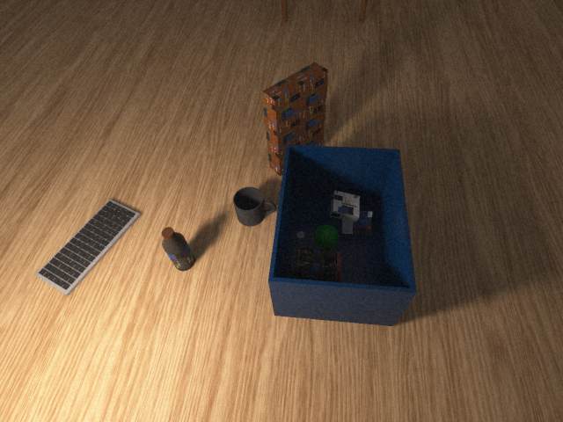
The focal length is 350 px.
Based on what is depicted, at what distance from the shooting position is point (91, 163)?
125.0cm

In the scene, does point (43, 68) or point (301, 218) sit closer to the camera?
point (301, 218)

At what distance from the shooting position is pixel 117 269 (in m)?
1.005

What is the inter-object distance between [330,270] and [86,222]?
2.498 ft

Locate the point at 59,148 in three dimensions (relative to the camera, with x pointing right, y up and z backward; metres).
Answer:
(-0.825, 0.233, -1.303)

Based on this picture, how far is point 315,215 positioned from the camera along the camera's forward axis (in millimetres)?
1079

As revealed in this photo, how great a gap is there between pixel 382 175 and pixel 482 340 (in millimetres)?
487

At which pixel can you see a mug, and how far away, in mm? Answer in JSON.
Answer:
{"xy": [249, 202], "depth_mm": 1114}

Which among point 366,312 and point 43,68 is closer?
point 366,312

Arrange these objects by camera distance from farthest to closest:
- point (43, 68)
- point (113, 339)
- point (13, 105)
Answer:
1. point (43, 68)
2. point (13, 105)
3. point (113, 339)

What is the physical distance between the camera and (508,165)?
1.165 m

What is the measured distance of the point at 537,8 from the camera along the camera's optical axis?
1733mm

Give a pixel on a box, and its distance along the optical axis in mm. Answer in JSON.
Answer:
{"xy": [295, 112], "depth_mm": 1018}

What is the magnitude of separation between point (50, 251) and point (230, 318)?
598 mm

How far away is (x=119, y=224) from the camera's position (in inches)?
42.40

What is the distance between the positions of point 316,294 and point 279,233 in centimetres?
15.8

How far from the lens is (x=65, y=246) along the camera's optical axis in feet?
3.401

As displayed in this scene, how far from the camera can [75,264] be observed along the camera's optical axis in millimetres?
1004

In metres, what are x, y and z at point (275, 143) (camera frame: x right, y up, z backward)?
(-0.017, 0.205, -1.068)
